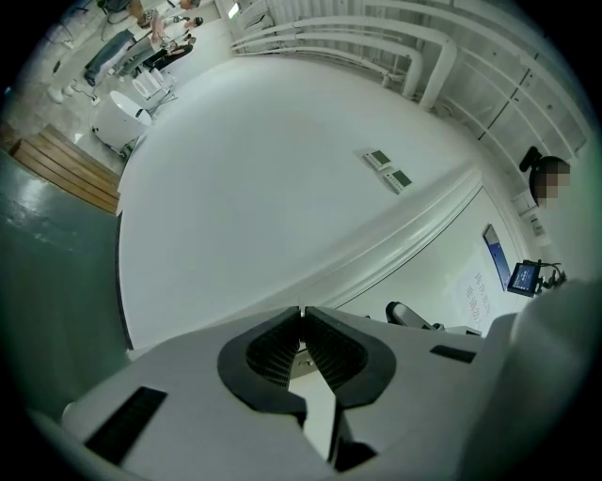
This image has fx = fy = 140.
Which one's further back, the spot at (354,326) or the spot at (198,230)?
The spot at (198,230).
Estimate the camera's range to the spot at (361,201).
40.9 centimetres.
I'm trying to tell which is farther from the camera, the spot at (245,187) or the spot at (302,281).
The spot at (245,187).
Is the spot at (311,271) set back farther from the camera than the spot at (392,157)?
No.
Now find how far the spot at (245,187) is from the spot at (392,157).
56.4 centimetres.
